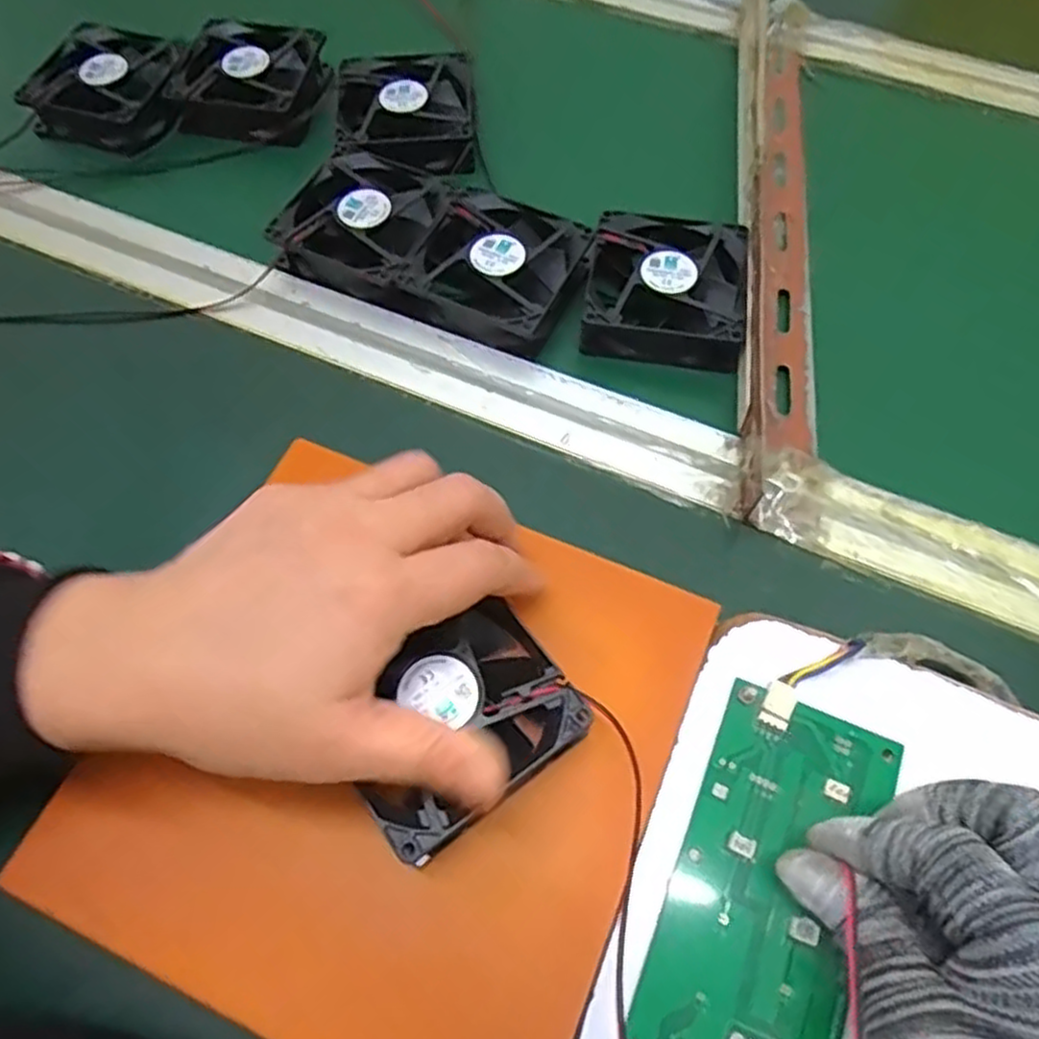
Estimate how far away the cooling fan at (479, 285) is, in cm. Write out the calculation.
Endpoints: (422, 245), (569, 299)
Actual span ≈ 8.4 cm
Apparent span = sqrt((569 - 422)^2 + (299 - 245)^2) = 157 px
Focal length ≈ 750 px
Distance from the camera = focal length * actual span / apparent span = 750 * 8.4 / 157 = 40.1 cm
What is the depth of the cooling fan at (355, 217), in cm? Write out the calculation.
Endpoints: (291, 200), (422, 248)
Actual span ≈ 7.7 cm
Apparent span = sqrt((422 - 291)^2 + (248 - 200)^2) = 140 px
Distance from the camera = focal length * actual span / apparent span = 750 * 7.7 / 140 = 41.2 cm
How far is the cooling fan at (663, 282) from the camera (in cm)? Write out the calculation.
Endpoints: (583, 294), (746, 294)
Actual span ≈ 8.6 cm
Apparent span = 746 - 583 = 163 px
Distance from the camera = focal length * actual span / apparent span = 750 * 8.6 / 163 = 39.6 cm
